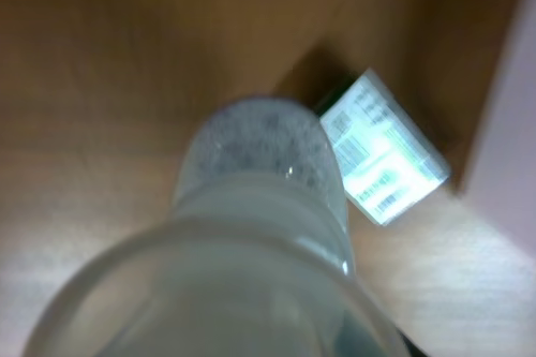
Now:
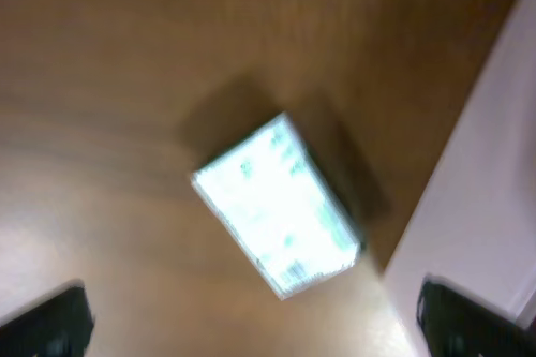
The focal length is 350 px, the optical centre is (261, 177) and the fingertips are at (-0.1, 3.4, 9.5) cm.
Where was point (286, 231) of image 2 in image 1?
[379, 169]
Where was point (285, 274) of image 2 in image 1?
[380, 206]
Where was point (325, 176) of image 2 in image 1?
[410, 117]
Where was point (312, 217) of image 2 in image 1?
[400, 155]
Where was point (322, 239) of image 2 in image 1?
[411, 171]
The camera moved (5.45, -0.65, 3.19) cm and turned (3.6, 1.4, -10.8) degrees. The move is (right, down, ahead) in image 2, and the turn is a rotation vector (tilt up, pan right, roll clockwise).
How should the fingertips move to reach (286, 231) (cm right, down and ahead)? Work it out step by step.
Match in image 1: (379, 169)
Lens distortion: small
With the camera's turn undone = (379, 169) rotated by (-3.6, -1.4, 10.8) degrees = (367, 212)
Shift in x = 367 − 286 = 81 px
Pixels from centre = 367 − 261 = 106 px
Depth = (focal length × move right − pixels from centre × move ahead) ÷ shift = (350 × 5.45 − 106 × 3.19) ÷ 81 = (1907.5 − 338.14) ÷ 81 = 1569.36 ÷ 81 = 19.4 cm
Right of the camera = (x − centre x) × depth ÷ focal length = (286 − 261) × 19.4 ÷ 350 = 1.4 cm
Down from the camera = (y − centre y) × depth ÷ focal length = (231 − 177) × 19.4 ÷ 350 = 3.0 cm
Offset = (right, down, depth) − fingertips = (1.4, 3.0, 19.4) − (-0.1, 3.4, 9.5) = (1.5, -0.4, 9.9) cm
Between the fingers? no
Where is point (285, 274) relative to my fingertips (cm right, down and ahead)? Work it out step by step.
Match in image 1: (380, 206)
Lens distortion: small
With the camera's turn undone = (380, 206) rotated by (-3.6, -1.4, 10.8) degrees = (362, 249)
Shift in x = 362 − 285 = 77 px
Pixels from centre = 362 − 261 = 101 px
Depth = (focal length × move right − pixels from centre × move ahead) ÷ shift = (350 × 5.45 − 101 × 3.19) ÷ 77 = (1907.5 − 322.19) ÷ 77 = 1585.31 ÷ 77 = 20.6 cm
Right of the camera = (x − centre x) × depth ÷ focal length = (285 − 261) × 20.6 ÷ 350 = 1.4 cm
Down from the camera = (y − centre y) × depth ÷ focal length = (274 − 177) × 20.6 ÷ 350 = 5.7 cm
Offset = (right, down, depth) − fingertips = (1.4, 5.7, 20.6) − (-0.1, 3.4, 9.5) = (1.5, 2.3, 11.1) cm
Between the fingers? no
